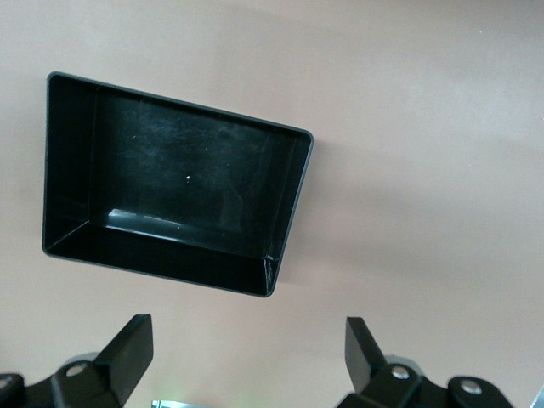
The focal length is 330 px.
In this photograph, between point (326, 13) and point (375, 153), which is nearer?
point (326, 13)

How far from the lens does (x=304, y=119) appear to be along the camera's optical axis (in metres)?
0.50

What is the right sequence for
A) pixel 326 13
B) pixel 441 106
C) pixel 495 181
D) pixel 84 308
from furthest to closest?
pixel 84 308 → pixel 495 181 → pixel 441 106 → pixel 326 13

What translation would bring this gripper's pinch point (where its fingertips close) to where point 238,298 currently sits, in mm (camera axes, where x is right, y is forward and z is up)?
(-52, 415, -105)

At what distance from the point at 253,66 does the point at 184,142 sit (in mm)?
150

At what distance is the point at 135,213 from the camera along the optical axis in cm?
52.1

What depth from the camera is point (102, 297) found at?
57.2 centimetres

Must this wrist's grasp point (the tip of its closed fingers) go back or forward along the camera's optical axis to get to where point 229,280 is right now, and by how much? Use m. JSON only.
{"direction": "forward", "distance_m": 0.308}

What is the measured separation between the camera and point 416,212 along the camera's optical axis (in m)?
0.54

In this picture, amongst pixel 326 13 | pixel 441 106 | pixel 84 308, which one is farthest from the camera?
pixel 84 308

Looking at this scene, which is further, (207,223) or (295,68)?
(207,223)

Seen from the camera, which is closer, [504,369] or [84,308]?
[84,308]

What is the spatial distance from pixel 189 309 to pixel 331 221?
0.29 metres

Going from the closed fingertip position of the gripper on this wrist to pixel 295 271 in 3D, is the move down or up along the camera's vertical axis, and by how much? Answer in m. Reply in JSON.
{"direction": "down", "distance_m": 0.054}

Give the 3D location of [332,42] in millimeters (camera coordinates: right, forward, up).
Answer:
(84, 466, 233)

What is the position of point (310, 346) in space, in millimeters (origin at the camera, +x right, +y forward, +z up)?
(68, 610, -263)

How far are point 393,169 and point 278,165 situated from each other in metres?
0.18

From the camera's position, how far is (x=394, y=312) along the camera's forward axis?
1.948 ft

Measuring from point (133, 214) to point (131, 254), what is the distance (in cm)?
7.9

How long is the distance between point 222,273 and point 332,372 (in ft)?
1.07

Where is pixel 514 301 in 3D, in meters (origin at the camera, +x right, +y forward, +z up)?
(0.439, 0.594, -0.175)

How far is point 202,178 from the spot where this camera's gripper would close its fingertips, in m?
0.37

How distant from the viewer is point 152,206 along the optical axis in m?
0.52

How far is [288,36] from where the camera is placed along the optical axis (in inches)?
18.23

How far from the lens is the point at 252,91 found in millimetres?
483

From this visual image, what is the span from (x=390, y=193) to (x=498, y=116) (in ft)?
0.65

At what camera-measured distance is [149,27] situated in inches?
17.93
